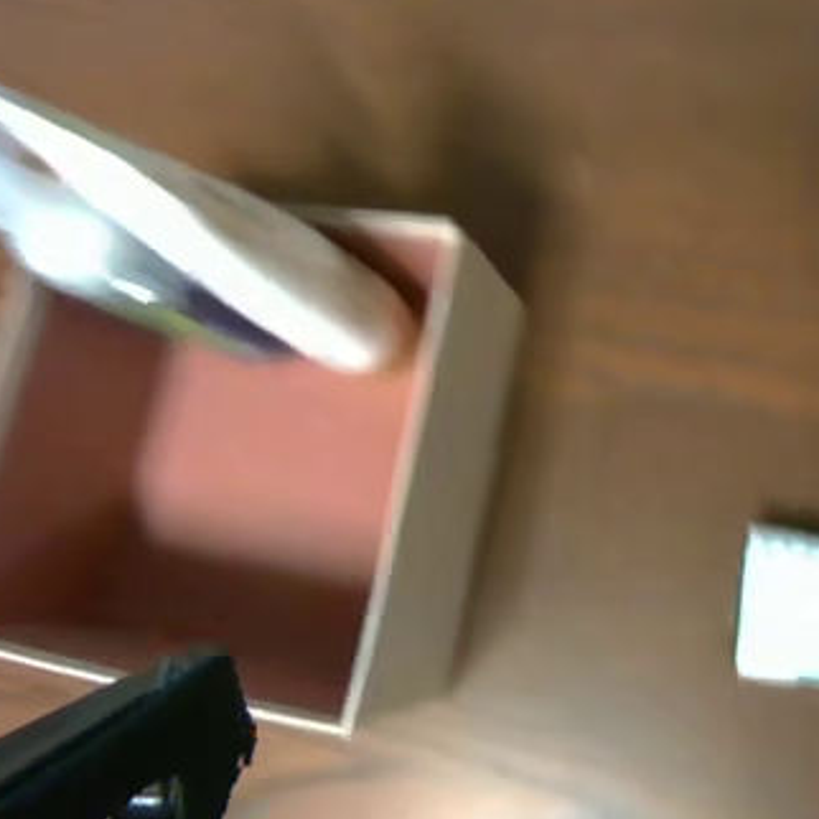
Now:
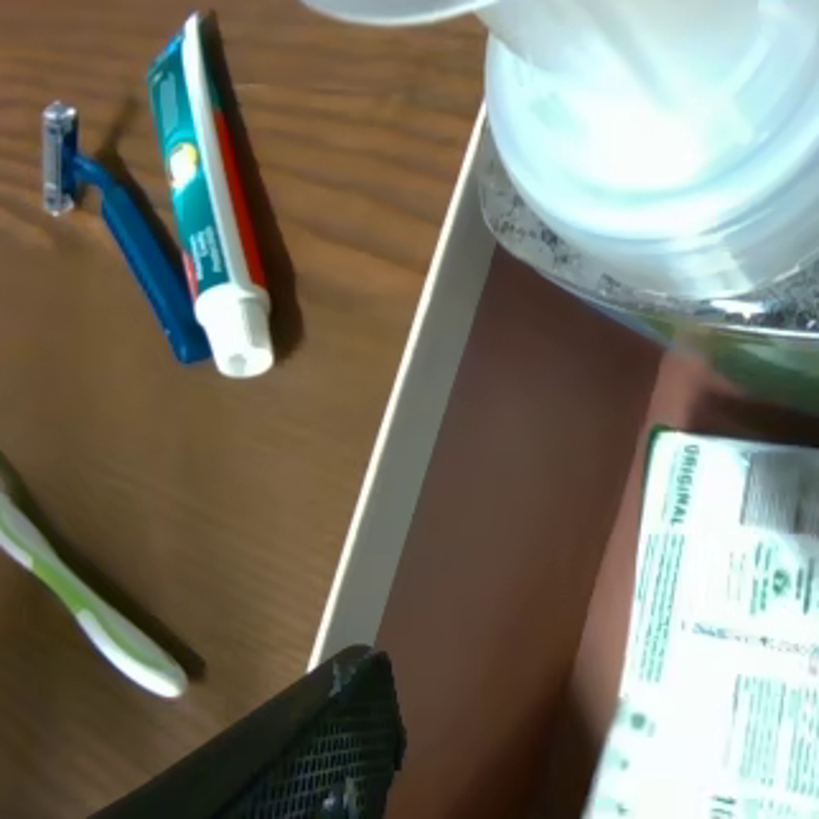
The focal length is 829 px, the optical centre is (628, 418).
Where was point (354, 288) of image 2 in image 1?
hidden
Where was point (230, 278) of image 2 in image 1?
out of view
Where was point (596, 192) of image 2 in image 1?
[42, 266]
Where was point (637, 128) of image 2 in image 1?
[44, 250]
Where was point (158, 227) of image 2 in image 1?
out of view
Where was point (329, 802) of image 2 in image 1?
on the gripper
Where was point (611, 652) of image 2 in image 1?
[149, 482]
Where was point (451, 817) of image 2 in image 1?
[53, 543]
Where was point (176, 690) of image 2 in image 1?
out of view
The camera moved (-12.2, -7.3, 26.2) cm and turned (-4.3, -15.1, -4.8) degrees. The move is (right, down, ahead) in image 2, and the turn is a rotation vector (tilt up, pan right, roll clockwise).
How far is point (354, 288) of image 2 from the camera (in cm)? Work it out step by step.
In image 1: hidden, so can't triangulate
Estimated depth ≈ 25.6 cm
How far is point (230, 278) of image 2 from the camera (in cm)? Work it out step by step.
In image 1: out of view, so can't triangulate
Estimated depth ≈ 25.1 cm
